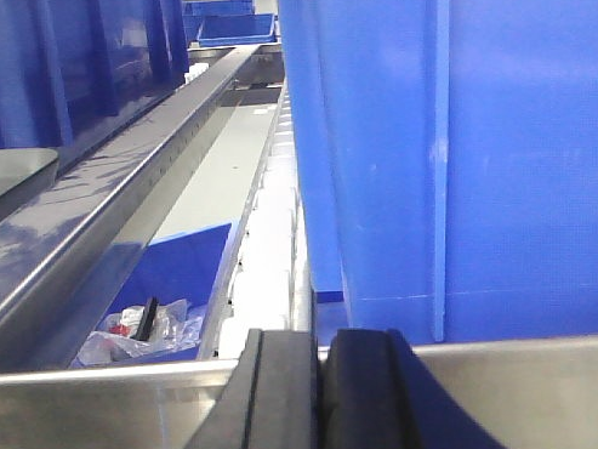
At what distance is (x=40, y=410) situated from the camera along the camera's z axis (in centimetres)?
18.1

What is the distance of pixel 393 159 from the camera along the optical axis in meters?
0.177

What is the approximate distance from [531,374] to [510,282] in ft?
0.099

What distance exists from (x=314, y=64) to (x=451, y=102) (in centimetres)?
4.4

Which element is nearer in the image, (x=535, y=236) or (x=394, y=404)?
(x=394, y=404)

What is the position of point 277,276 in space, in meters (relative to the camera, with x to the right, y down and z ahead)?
(-0.010, 0.024, 0.285)

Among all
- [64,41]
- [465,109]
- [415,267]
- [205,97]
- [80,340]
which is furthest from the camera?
[205,97]

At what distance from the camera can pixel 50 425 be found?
0.182m

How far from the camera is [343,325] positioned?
23.2 cm

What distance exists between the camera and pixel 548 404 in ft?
0.602

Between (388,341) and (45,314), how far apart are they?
0.637ft

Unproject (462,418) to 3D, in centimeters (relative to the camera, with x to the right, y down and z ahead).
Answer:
(2.3, 2.7, 8.4)

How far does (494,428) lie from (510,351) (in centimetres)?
2.6

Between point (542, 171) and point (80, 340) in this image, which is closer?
point (542, 171)

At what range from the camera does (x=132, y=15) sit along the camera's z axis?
2.003 ft

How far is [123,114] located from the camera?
587 millimetres

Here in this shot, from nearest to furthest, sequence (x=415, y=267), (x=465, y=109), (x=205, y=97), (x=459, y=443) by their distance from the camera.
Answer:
(x=459, y=443) → (x=465, y=109) → (x=415, y=267) → (x=205, y=97)

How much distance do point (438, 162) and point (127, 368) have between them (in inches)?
4.34

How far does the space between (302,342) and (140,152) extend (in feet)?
0.867

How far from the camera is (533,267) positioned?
0.192m

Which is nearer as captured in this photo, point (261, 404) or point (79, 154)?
point (261, 404)

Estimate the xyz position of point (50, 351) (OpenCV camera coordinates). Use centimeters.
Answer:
(-10.4, 5.3, 25.9)

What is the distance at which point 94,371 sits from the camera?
0.178 meters
